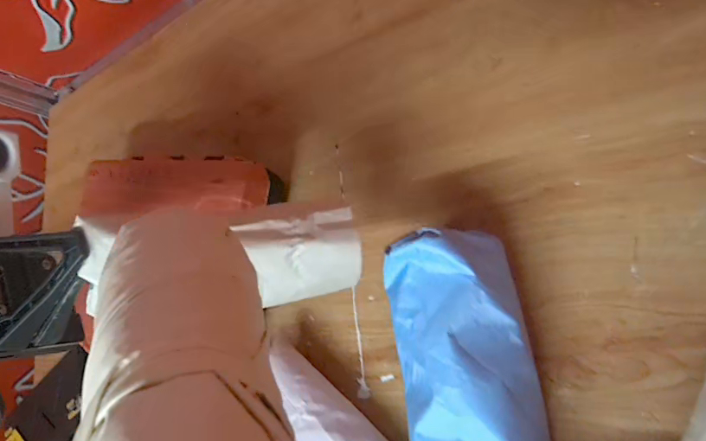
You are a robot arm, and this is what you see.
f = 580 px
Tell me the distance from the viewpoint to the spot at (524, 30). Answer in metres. Its depth is about 0.392m.
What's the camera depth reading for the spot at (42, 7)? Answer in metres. Somewhere near 0.653m.
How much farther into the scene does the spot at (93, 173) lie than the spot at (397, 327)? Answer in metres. 0.231m more distance.
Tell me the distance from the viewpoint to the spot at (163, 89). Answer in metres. That's 0.634m.
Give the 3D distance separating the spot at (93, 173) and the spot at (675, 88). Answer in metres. Around 0.491m, point to point.
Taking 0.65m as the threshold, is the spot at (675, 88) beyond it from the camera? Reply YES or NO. NO
